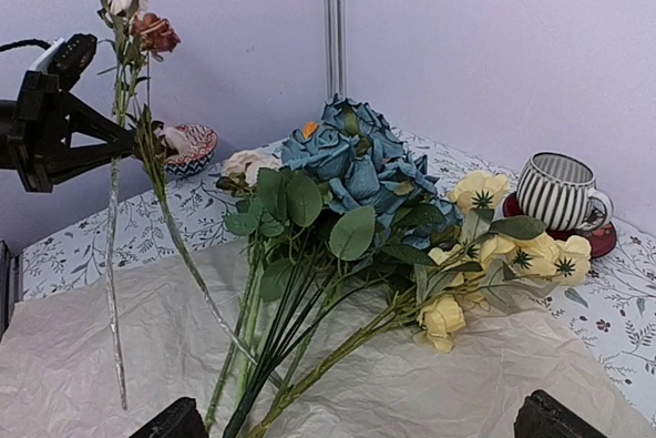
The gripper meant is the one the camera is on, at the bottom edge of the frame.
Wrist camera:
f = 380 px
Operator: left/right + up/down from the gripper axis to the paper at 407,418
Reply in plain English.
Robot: The alignment correction needed for the paper at 407,418 in the gripper's frame is 3.6 centimeters to the right and 14.6 centimeters down.
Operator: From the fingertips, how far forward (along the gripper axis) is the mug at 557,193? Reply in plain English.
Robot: Projected onto the approach axis, the distance from the fingertips to the mug at 557,193 comes to 30.3 centimeters.
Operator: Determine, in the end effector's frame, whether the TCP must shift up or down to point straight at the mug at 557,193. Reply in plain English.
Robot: In the gripper frame, the vertical direction toward the mug at 557,193 is down.
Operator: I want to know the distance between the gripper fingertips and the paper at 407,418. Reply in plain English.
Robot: Measured from the fingertips, the paper at 407,418 is 18.3 centimeters away.
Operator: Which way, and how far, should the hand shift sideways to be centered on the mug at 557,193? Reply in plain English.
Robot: Laterally, the mug at 557,193 lies away from the gripper tips by 22.9 centimeters to the right.
